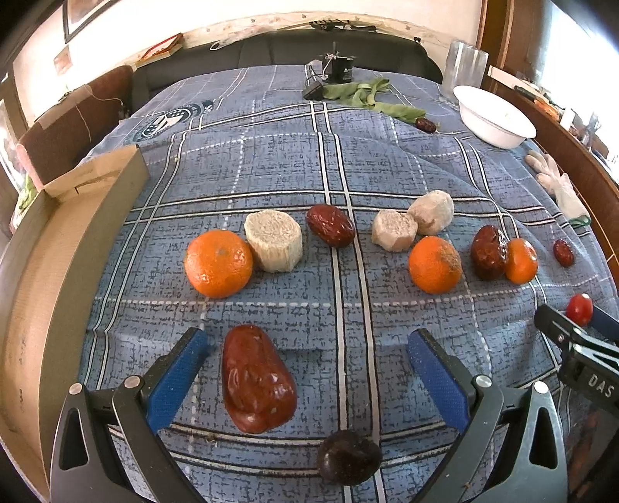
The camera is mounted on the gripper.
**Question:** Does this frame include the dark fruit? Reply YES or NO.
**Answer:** YES

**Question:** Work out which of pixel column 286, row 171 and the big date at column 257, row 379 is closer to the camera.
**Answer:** big date at column 257, row 379

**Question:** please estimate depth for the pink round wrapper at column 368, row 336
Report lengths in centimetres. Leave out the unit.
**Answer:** not in this picture

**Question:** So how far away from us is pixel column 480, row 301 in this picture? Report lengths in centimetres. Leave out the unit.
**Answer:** 11.9

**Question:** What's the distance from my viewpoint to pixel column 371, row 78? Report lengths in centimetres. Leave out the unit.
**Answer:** 37.2

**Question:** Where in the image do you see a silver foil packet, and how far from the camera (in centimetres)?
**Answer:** not in the image

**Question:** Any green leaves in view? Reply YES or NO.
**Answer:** YES

